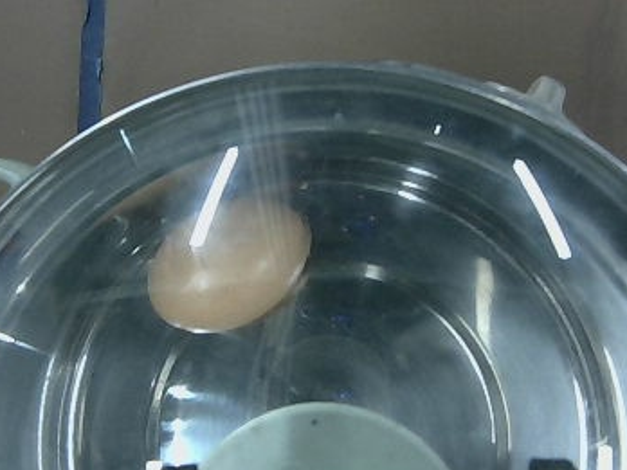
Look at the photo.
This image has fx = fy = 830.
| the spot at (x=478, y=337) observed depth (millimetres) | 298 |
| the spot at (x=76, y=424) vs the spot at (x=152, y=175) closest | spot at (x=152, y=175) |
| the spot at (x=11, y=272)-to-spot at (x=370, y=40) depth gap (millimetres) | 128 |
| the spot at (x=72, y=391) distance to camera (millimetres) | 272 |
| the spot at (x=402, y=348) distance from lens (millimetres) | 308 |
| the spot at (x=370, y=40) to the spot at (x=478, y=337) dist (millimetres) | 137 |
